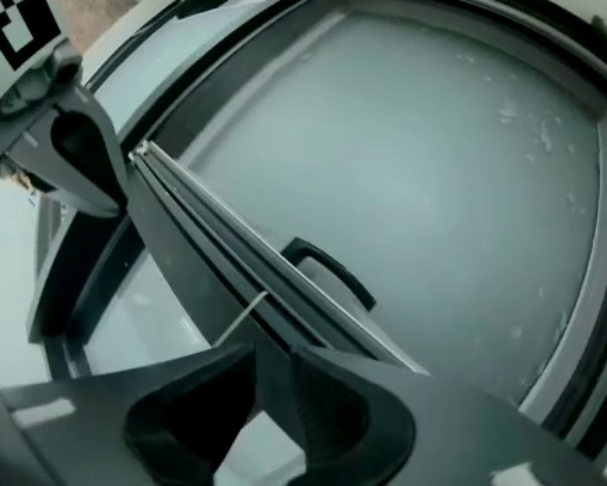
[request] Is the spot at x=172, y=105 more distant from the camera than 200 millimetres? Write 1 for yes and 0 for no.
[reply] 1
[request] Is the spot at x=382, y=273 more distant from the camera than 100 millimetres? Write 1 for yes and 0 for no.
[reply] 1
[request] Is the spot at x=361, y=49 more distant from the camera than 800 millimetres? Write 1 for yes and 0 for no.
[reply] 0
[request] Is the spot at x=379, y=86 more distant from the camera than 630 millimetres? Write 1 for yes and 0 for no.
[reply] 0
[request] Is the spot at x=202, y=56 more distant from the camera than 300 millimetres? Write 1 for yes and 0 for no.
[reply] 1
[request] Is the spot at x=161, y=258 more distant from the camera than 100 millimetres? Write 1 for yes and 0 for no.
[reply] 1
